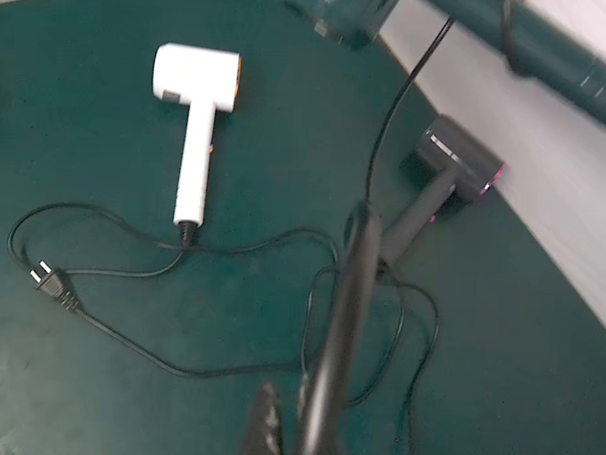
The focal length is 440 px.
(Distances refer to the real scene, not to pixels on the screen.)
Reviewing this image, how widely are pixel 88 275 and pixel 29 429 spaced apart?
0.469 ft

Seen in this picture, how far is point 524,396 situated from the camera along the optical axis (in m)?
0.59

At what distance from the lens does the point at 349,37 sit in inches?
9.96

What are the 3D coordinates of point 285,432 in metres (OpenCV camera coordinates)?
(-0.020, 0.194, 0.497)

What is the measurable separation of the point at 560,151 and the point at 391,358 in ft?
1.14

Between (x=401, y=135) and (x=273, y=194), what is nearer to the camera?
(x=273, y=194)

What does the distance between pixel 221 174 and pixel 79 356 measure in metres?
0.26

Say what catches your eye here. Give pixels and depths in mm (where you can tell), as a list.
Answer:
- white hair dryer (195,85): 564 mm
- black cord (403,323)

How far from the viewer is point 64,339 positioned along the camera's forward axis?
1.557 ft

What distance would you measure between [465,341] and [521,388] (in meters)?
0.08

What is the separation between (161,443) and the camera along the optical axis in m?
0.47

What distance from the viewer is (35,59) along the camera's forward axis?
1.924ft

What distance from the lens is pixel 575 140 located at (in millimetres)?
592

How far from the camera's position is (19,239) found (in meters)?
0.50

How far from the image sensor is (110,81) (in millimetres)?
604

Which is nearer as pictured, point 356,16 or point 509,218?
point 356,16

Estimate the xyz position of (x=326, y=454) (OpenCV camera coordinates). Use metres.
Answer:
(0.004, 0.033, 0.078)

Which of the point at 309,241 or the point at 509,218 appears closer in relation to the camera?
the point at 309,241
